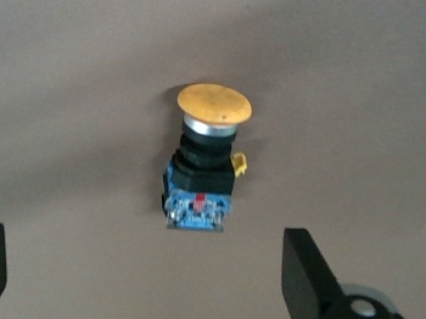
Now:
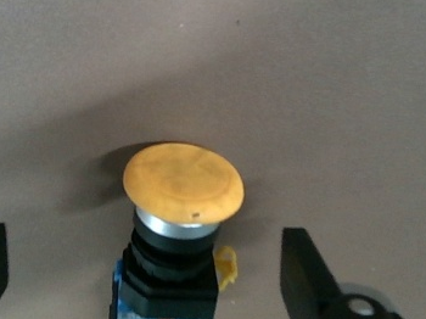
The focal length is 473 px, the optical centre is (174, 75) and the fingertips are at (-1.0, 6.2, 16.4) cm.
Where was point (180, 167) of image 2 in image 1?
[212, 94]
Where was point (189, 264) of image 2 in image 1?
[218, 155]
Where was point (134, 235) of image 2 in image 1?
[182, 137]
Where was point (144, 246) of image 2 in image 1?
[188, 142]
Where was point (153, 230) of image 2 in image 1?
[195, 131]
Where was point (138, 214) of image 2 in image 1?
[185, 122]
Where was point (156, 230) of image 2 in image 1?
[197, 130]
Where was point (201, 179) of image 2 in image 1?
[226, 101]
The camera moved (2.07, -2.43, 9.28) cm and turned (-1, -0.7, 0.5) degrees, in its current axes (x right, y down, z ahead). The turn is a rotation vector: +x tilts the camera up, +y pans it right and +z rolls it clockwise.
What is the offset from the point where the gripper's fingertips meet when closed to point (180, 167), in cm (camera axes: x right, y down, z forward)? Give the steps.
Same point in image 1: (212, 94)
Lens distortion: small
With the camera's turn undone = (212, 94) rotated by (1, 0.7, -0.5) degrees = (218, 85)
Disparity in y = 85 - 167 = -82 px
Pixels from centre = 85 - 75 = 10 px
Depth = (focal length * move down - pixels from centre * move ahead) / disparity = (473 * (-2.43) - 10 * 9.28) / (-82) = (-1149.39 - 92.8) / (-82) = -1242.19 / (-82) = 15.1 cm
Right of the camera = (x - centre x) * depth / focal length = (180 - 174) * 15.1 / 473 = 0.2 cm
Down from the camera = (y - centre y) * depth / focal length = (167 - 75) * 15.1 / 473 = 2.9 cm
Offset = (right, down, depth) - fingertips = (0.2, 2.9, 15.1) - (-1.0, 6.2, 16.4) = (1.2, -3.3, -1.3) cm
Between the fingers? no
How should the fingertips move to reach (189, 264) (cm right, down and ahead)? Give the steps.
Same point in image 1: (218, 155)
Lens distortion: small
With the camera's turn undone = (218, 155) rotated by (1, 0.7, -0.5) degrees = (224, 146)
Disparity in y = 146 - 264 = -118 px
Pixels from centre = 146 - 75 = 71 px
Depth = (focal length * move down - pixels from centre * move ahead) / disparity = (473 * (-2.43) - 71 * 9.28) / (-118) = (-1149.39 - 658.88) / (-118) = -1808.27 / (-118) = 15.3 cm
Right of the camera = (x - centre x) * depth / focal length = (189 - 174) * 15.3 / 473 = 0.5 cm
Down from the camera = (y - centre y) * depth / focal length = (264 - 75) * 15.3 / 473 = 6.1 cm
Offset = (right, down, depth) - fingertips = (0.5, 6.1, 15.3) - (-1.0, 6.2, 16.4) = (1.5, -0.1, -1.1) cm
Between the fingers? yes
